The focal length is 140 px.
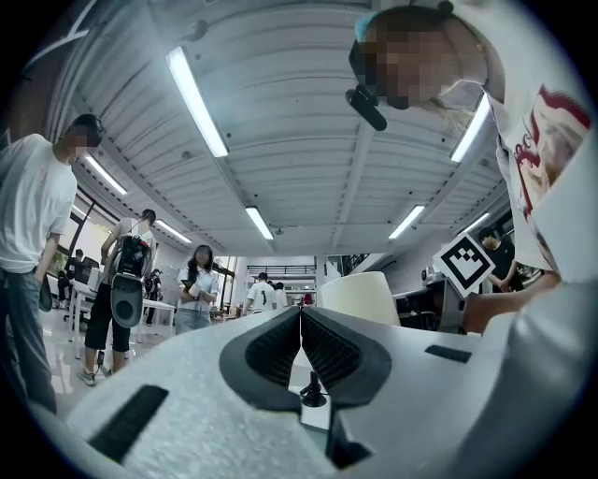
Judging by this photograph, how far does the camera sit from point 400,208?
2831mm

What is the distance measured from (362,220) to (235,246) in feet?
13.850

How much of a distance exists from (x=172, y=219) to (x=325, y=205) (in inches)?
153.62

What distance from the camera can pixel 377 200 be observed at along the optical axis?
267.7 cm

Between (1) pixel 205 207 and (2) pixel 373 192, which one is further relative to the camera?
(1) pixel 205 207

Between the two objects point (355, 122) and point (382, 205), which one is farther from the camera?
point (382, 205)

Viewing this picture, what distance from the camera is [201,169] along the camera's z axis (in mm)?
1974

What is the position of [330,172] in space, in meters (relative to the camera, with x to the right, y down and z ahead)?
(0.499, -1.076, 2.158)

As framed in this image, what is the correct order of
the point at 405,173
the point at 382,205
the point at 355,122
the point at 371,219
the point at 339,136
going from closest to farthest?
1. the point at 355,122
2. the point at 339,136
3. the point at 405,173
4. the point at 382,205
5. the point at 371,219

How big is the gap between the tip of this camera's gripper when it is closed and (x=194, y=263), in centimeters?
176.4

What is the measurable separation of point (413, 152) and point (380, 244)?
3411 mm

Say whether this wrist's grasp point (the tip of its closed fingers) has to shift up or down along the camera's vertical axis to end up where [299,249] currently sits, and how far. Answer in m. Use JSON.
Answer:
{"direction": "down", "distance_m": 0.323}

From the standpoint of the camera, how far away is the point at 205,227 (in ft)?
12.005

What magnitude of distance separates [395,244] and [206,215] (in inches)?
230.84

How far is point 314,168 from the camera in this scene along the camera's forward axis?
2103 mm

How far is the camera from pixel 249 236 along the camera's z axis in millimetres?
4154

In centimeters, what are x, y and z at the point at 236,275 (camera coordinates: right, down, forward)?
(-258.0, 152.9, 540.4)

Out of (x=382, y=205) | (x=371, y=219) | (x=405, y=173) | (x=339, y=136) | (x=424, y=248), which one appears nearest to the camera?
(x=339, y=136)

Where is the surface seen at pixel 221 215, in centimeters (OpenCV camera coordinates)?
(-190.6, -55.5, 317.6)

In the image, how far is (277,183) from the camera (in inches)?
93.34

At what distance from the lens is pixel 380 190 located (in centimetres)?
242.6

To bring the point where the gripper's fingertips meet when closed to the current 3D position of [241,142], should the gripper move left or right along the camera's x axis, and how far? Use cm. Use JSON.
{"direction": "left", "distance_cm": 81.5}

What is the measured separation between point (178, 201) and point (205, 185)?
1021mm

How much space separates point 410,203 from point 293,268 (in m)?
4.017

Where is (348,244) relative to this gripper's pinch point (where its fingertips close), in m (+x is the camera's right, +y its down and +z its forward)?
(1.607, 0.160, 4.465)

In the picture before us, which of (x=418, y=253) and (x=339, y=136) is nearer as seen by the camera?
(x=339, y=136)

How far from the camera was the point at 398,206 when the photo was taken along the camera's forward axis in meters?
2.786
